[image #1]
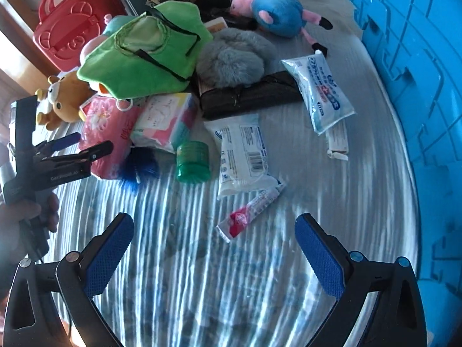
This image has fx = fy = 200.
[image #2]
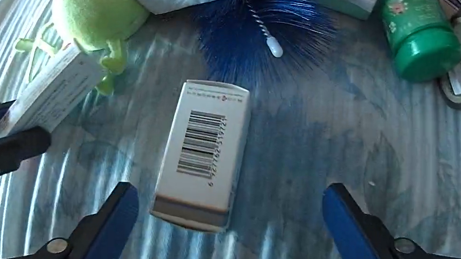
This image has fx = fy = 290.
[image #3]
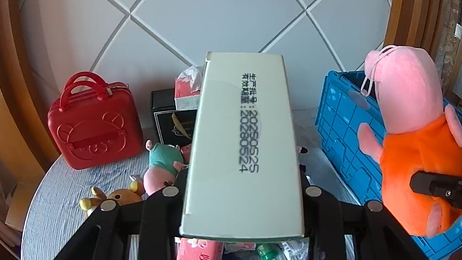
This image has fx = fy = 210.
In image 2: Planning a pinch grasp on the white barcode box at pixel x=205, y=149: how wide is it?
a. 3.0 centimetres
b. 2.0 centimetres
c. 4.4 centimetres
a

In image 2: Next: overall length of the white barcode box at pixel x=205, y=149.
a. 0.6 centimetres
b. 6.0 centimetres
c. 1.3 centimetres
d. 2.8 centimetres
b

